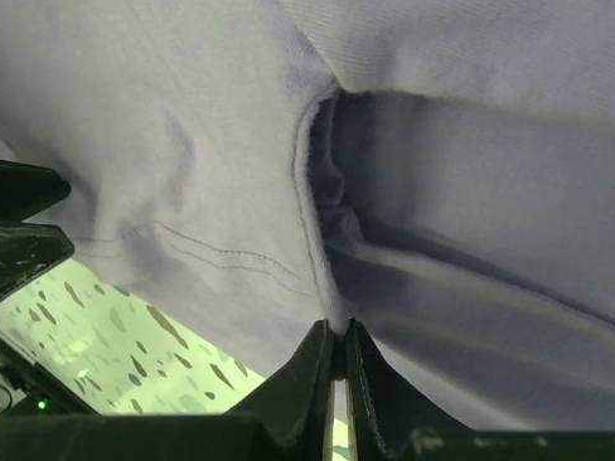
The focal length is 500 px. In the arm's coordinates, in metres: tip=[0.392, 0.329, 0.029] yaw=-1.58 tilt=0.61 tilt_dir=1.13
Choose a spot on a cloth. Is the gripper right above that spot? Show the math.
Cloth: pixel (474, 155)
Where the gripper would land: (358, 307)
Error right in the image ≈ 0.028 m
Error up in the image ≈ 0.057 m
Image right, in the arm's axes = (cos(yaw), sin(yaw)) = (cos(-1.58), sin(-1.58)) = (-0.009, -1.000)
Image up, in the arm's axes = (-sin(yaw), cos(yaw)) = (1.000, -0.009)
Move = error right × image right + error up × image up = 0.028 × (-0.009, -1.000) + 0.057 × (1.000, -0.009) = (0.057, -0.029) m
Goal = tip + move = (0.392, 0.329) + (0.057, -0.029) = (0.449, 0.300) m
Length of the move = √(0.057² + (-0.029)²) = 0.064 m
Lined up (within 0.02 m)? 0.064 ≥ 0.02, so no
